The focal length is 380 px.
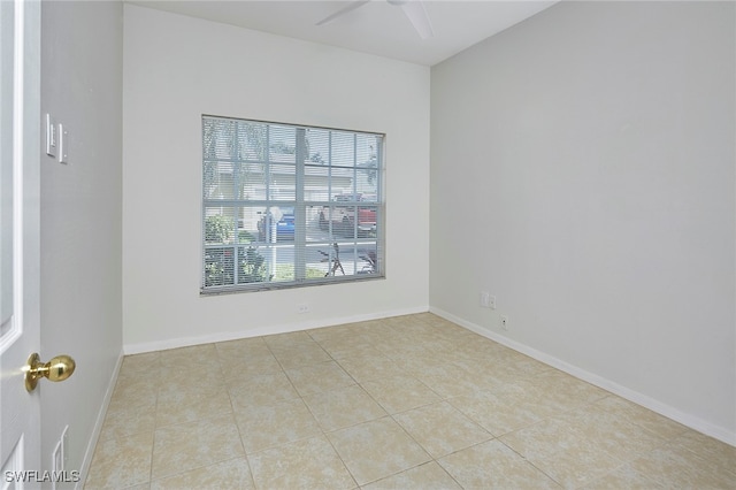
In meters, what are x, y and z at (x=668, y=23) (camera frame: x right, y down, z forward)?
(1.78, -1.31, 2.24)

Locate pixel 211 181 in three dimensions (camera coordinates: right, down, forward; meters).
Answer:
(-1.41, -0.57, 3.42)

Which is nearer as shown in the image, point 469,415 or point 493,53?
point 469,415

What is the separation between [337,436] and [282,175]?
2482 millimetres

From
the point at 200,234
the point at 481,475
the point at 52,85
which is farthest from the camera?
the point at 200,234

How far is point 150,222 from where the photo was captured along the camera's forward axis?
313 centimetres

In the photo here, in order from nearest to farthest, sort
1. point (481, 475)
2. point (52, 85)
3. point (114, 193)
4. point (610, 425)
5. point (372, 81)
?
point (52, 85) < point (481, 475) < point (610, 425) < point (114, 193) < point (372, 81)

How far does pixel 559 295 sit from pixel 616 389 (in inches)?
28.7

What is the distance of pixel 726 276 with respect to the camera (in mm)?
2041

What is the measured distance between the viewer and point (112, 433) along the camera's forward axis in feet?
6.64

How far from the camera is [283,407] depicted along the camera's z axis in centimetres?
231

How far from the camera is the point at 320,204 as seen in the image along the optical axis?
12.8ft

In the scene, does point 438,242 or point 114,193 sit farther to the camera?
point 438,242

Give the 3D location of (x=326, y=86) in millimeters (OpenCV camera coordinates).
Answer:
(-419, -1577, 3785)

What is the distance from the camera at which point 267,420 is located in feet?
7.13

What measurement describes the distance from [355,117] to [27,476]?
3.74 m

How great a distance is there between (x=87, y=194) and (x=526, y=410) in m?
2.67

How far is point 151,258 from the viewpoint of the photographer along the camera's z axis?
3.15 metres

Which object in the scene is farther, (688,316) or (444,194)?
(444,194)

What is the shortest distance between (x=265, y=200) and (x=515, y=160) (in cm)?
232

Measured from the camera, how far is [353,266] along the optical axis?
413cm

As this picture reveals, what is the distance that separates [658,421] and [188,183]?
3.75m

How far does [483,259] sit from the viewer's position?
12.0ft
